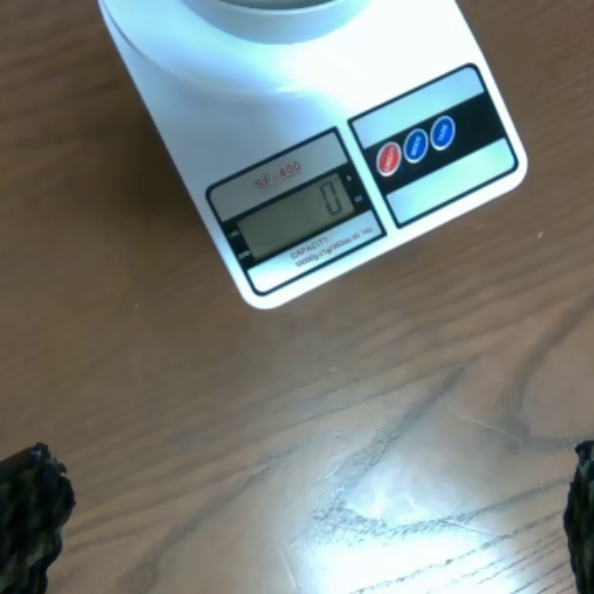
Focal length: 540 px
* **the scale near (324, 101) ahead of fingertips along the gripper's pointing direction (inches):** 7.4
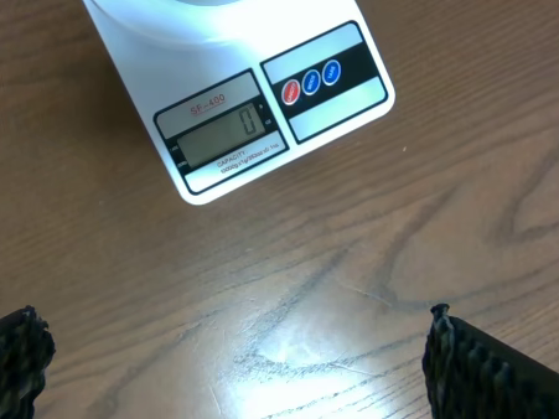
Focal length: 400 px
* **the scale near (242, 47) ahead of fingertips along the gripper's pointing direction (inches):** 7.5
